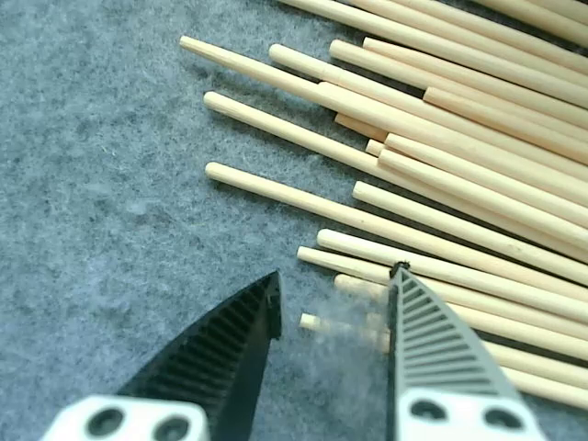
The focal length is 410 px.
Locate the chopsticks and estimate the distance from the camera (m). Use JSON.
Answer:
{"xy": [431, 165], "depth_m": 0.131}

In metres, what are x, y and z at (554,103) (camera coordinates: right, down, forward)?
(0.084, -0.037, 0.133)

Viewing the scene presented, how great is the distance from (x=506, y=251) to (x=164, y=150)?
11.8cm

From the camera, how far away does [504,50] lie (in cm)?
13.7

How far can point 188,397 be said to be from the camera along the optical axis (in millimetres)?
83

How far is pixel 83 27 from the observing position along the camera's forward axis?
0.505ft

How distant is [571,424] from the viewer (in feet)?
0.412

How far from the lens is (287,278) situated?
0.138m

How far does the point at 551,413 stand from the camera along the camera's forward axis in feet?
0.416

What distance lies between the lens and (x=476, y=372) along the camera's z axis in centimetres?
8.2

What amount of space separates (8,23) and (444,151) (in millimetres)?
168

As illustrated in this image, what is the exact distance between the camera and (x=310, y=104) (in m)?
0.143

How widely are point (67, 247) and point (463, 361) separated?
13.0 cm

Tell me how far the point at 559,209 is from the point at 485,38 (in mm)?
60

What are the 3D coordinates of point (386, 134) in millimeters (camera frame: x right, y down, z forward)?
(31, -28, 136)
